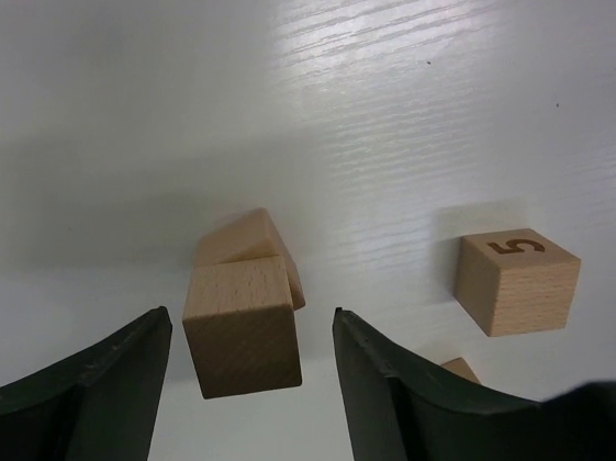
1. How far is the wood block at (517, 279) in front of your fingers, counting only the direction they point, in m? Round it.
0.01m
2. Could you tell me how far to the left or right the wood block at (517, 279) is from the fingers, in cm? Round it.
9cm right
